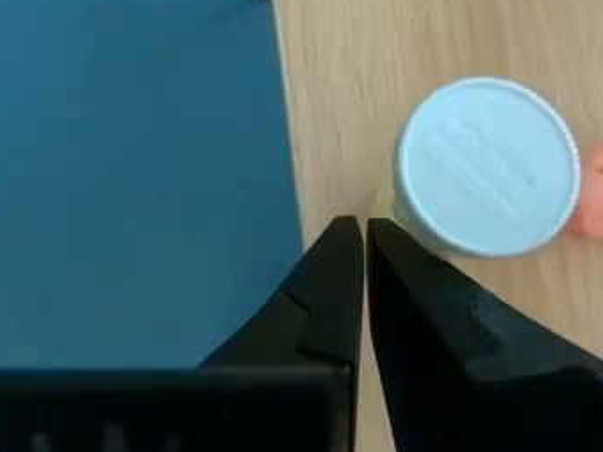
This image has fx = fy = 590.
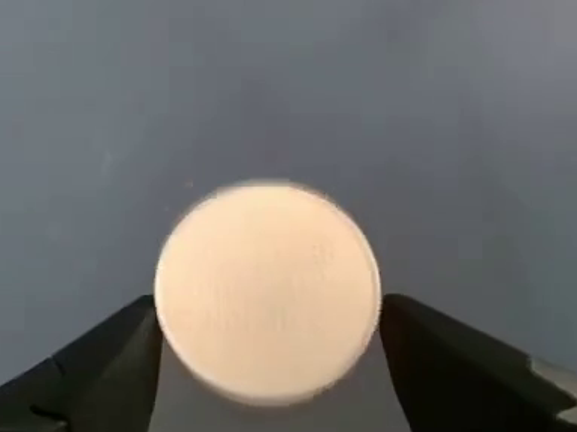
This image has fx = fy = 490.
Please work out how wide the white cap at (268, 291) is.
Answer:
Around 2 inches
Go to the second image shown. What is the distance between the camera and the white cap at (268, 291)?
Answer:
Around 4 inches
